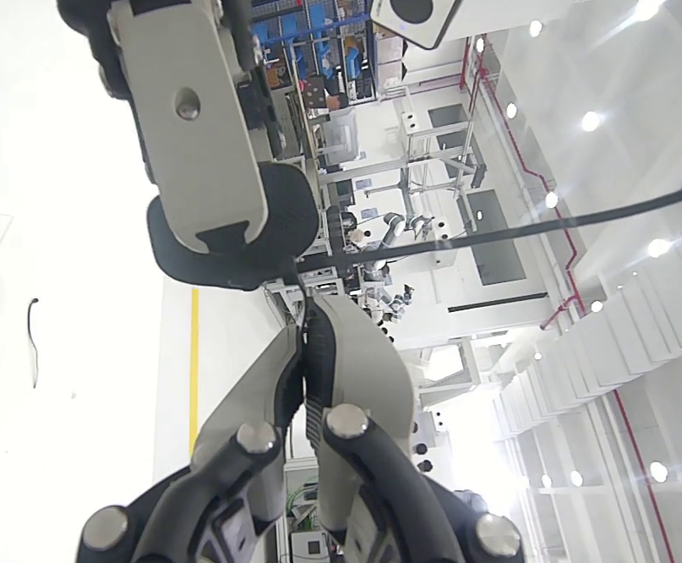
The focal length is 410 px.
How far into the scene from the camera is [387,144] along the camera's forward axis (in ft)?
20.648

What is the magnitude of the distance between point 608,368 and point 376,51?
4.882 metres

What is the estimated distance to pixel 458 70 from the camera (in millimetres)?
7487

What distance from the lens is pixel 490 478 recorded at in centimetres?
646.7

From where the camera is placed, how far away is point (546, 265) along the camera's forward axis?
20.696ft

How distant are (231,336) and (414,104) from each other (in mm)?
5715

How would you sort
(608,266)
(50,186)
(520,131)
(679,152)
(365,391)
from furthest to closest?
(520,131) → (608,266) → (679,152) → (50,186) → (365,391)

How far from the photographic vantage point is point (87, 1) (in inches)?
3.62

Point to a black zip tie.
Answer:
(502,234)

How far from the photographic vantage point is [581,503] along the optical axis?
5.820 metres

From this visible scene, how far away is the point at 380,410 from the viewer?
91 millimetres

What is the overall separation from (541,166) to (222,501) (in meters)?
7.260

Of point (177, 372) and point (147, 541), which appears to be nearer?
point (147, 541)

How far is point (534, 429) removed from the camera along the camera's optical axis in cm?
661.6

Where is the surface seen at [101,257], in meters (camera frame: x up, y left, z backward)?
(0.037, 0.332, -0.542)

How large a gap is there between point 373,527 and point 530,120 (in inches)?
280.66

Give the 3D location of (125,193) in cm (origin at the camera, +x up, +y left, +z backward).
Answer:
(14.7, 34.4, -63.9)

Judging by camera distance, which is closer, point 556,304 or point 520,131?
point 556,304

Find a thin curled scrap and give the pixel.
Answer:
(30, 335)
